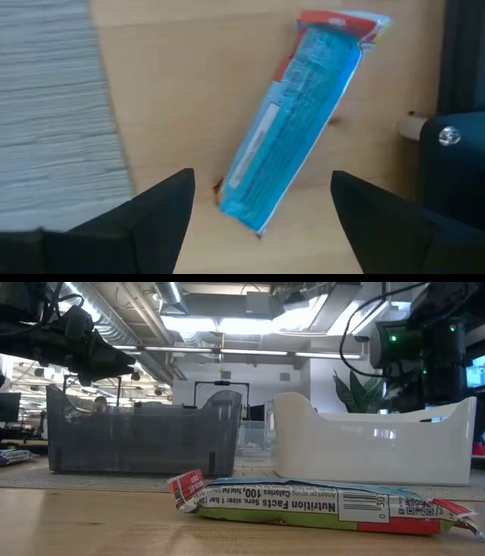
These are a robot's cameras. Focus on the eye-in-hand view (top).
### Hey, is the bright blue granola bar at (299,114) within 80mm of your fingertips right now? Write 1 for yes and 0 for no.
1

